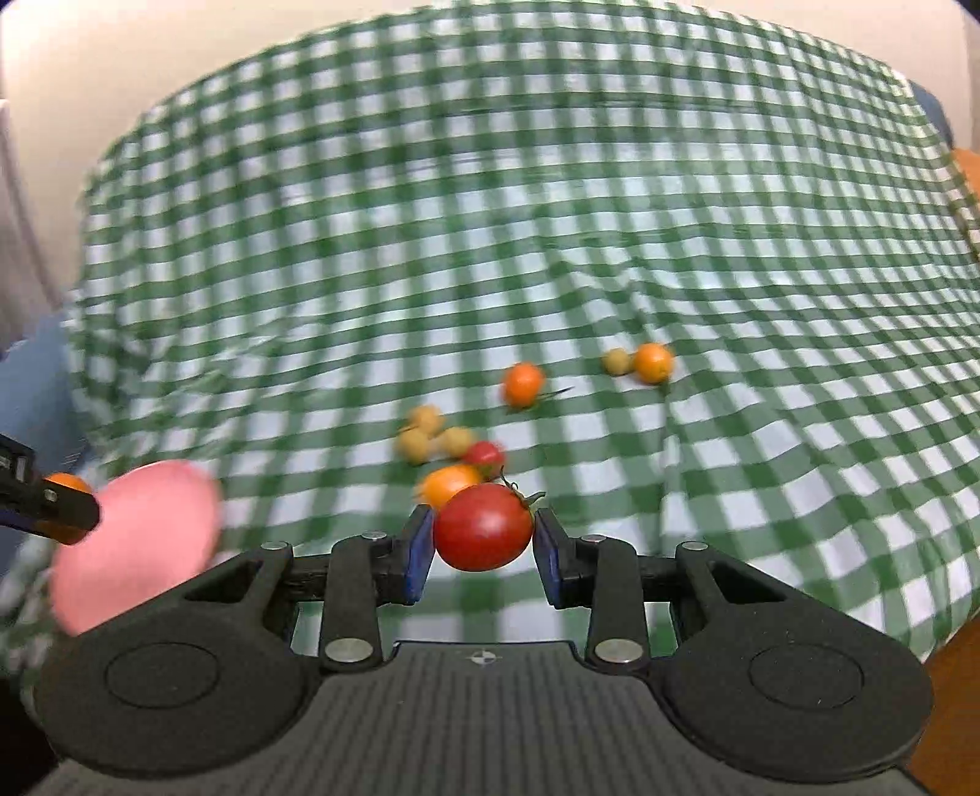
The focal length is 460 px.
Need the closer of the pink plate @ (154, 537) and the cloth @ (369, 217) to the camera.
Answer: the pink plate
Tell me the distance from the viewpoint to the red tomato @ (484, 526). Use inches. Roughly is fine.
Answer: 5 in
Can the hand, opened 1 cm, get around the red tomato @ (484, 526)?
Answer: no
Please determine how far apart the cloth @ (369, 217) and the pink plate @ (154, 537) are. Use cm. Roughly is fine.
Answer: 48 cm
